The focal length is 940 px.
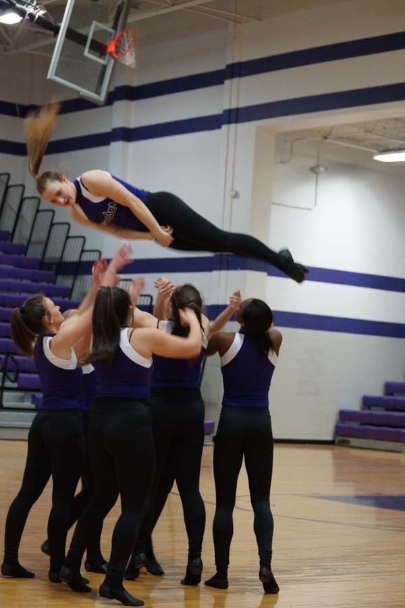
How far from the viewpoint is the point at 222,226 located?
15.6 meters

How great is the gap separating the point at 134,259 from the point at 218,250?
12.1 meters

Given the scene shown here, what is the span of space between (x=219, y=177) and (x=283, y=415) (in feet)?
14.5

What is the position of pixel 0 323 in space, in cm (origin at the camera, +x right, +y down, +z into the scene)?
(-336, 33, 1557)

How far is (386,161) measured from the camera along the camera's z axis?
17.4 meters

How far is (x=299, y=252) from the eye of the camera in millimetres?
17266

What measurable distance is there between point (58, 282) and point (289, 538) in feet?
40.1

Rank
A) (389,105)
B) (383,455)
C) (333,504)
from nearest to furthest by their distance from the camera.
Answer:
(333,504)
(389,105)
(383,455)

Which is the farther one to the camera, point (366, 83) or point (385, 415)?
point (385, 415)

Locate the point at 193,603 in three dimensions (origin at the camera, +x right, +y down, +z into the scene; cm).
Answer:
(-5, 164, 515)

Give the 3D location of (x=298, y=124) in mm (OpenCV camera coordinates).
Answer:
(1521, -2854, 14922)

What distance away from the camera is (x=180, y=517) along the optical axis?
8359 mm

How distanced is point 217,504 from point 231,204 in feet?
33.6

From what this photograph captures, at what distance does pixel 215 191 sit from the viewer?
16125 mm

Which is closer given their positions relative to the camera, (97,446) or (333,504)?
(97,446)

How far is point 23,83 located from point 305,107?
7953 millimetres

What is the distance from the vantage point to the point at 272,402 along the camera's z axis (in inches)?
660

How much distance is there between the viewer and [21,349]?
5.50 metres

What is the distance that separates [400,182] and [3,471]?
11.5 m

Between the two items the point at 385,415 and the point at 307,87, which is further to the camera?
the point at 385,415

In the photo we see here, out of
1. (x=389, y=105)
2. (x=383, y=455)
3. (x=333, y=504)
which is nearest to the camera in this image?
(x=333, y=504)

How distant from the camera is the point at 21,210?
1975cm

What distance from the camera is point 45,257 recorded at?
63.6 ft
